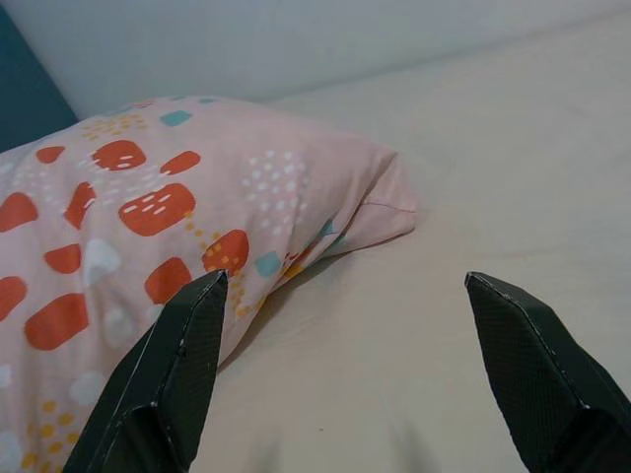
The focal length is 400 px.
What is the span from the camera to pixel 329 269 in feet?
1.150

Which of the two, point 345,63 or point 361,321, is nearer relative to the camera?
point 361,321

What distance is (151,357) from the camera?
0.075 meters

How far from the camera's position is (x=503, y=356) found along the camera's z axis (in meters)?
0.093

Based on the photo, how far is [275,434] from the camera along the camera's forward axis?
0.779ft

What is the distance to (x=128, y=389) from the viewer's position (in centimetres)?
7.0

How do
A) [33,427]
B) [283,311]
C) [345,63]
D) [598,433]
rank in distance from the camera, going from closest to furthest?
1. [598,433]
2. [33,427]
3. [283,311]
4. [345,63]

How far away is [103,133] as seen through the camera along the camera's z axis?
325 millimetres

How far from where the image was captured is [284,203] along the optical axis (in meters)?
0.303

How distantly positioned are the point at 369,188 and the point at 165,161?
6.79 inches

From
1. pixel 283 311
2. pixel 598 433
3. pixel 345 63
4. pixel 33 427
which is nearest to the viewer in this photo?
pixel 598 433

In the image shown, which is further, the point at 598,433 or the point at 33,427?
the point at 33,427

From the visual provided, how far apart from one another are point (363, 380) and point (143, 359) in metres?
0.198

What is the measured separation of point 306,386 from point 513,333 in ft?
0.639

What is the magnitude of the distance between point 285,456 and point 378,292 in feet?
0.444

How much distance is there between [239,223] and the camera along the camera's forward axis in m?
0.287

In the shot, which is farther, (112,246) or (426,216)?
(426,216)

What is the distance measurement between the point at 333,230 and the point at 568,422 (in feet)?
0.892

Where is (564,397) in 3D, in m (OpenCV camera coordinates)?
(0.045, 0.030, 0.071)

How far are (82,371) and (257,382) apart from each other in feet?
0.351

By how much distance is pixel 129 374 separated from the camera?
0.239ft

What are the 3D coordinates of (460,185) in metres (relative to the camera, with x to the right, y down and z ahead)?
(0.147, -0.046, 0.401)

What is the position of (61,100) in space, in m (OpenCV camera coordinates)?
(-0.579, -0.301, 0.910)
